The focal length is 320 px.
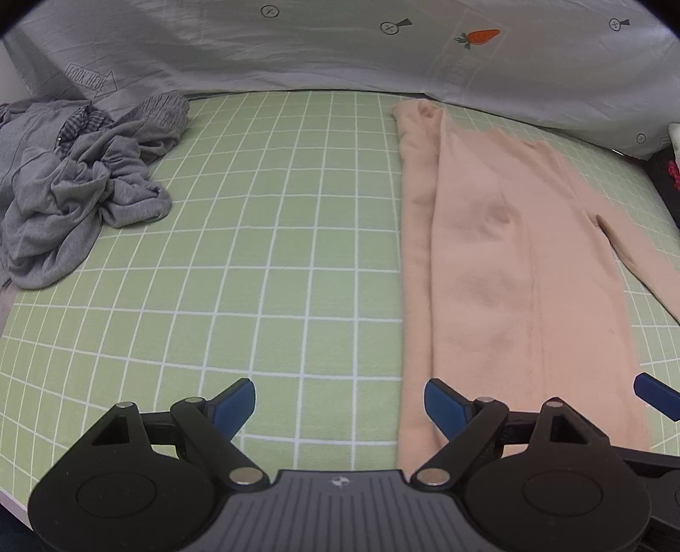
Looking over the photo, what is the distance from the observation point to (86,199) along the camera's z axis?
0.878ft

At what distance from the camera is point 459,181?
28.1 centimetres

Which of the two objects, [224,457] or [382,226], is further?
[382,226]

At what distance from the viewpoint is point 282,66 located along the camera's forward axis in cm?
42.7

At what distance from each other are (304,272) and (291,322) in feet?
0.156

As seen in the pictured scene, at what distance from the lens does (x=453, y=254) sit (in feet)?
0.842

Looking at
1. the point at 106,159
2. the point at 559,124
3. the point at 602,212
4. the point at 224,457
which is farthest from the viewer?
the point at 559,124

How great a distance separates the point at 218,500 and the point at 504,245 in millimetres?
305

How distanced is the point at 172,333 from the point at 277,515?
23.1 centimetres

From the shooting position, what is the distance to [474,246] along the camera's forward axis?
26.5cm

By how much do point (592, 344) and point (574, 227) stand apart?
16.5cm

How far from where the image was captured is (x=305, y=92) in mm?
451

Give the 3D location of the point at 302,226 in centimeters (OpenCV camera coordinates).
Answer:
(-3.5, -8.0, 29.4)

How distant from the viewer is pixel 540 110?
1.349 ft

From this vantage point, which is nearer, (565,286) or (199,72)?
(565,286)

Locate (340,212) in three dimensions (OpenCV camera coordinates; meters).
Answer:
(0.001, -0.097, 0.303)

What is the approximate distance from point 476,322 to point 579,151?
512mm

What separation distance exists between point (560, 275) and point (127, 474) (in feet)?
1.185

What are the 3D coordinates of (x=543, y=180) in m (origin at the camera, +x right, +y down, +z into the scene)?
(0.286, -0.182, 0.350)

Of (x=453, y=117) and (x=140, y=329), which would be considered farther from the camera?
(x=453, y=117)

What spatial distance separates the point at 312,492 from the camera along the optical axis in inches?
2.21

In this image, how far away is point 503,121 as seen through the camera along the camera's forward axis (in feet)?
1.431

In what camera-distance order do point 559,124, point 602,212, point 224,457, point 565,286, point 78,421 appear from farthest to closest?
point 559,124
point 602,212
point 565,286
point 78,421
point 224,457
